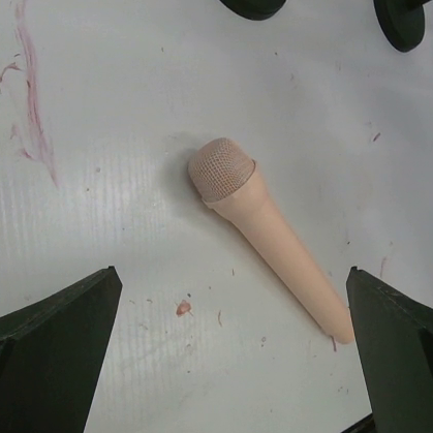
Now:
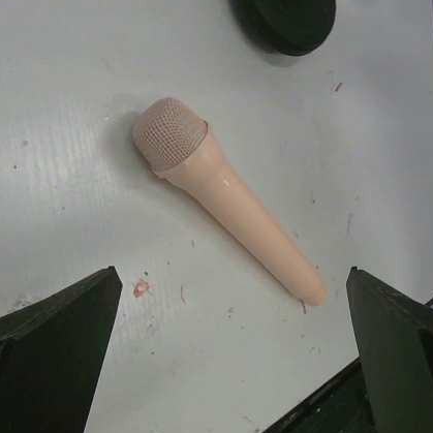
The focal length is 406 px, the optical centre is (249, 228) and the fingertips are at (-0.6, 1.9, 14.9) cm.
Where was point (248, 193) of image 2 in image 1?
[287, 228]
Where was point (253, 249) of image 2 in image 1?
[289, 281]
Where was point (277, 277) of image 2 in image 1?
[309, 311]
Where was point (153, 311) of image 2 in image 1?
[192, 331]
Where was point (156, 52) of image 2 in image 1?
[215, 98]
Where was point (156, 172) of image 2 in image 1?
[206, 202]
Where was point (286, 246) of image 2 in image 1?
[320, 282]
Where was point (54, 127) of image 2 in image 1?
[122, 158]
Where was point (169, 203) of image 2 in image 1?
[214, 232]
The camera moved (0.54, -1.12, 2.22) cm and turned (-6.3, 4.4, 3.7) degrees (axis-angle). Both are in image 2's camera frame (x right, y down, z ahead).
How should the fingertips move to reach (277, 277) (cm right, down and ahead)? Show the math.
In image 1: (309, 311)
Lens distortion: small
With the camera's turn undone = (309, 311) rotated by (6.3, -4.4, -3.7) degrees = (280, 262)
Shift in y = 262 − 277 = -15 px
Pixels from centre = 262 − 228 = 34 px
Depth = (focal length × move down − pixels from centre × move ahead) / shift = (406 × (-1.12) − 34 × 2.22) / (-15) = (-454.72 − 75.48) / (-15) = -530.2 / (-15) = 35.3 cm
Right of the camera = (x − centre x) × depth / focal length = (277 − 249) × 35.3 / 406 = 2.4 cm
Down from the camera = (y − centre y) × depth / focal length = (277 − 228) × 35.3 / 406 = 4.3 cm
From the fingertips = (right, down, depth) − fingertips = (2.4, 4.3, 35.3) − (-0.6, 1.9, 14.9) = (3.0, 2.4, 20.4) cm
Between the fingers? no
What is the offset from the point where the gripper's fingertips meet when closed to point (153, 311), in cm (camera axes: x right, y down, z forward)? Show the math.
In image 1: (192, 331)
Lens distortion: small
With the camera's turn undone = (192, 331) rotated by (6.3, -4.4, -3.7) degrees = (167, 290)
Shift in y = 290 − 311 = -21 px
Pixels from centre = 290 − 228 = 62 px
Depth = (focal length × move down − pixels from centre × move ahead) / shift = (406 × (-1.12) − 62 × 2.22) / (-21) = (-454.72 − 137.64) / (-21) = -592.36 / (-21) = 28.2 cm
Right of the camera = (x − centre x) × depth / focal length = (153 − 249) × 28.2 / 406 = -6.7 cm
Down from the camera = (y − centre y) × depth / focal length = (311 − 228) × 28.2 / 406 = 5.8 cm
From the fingertips = (right, down, depth) − fingertips = (-6.7, 5.8, 28.2) − (-0.6, 1.9, 14.9) = (-6.1, 3.9, 13.3) cm
Between the fingers? no
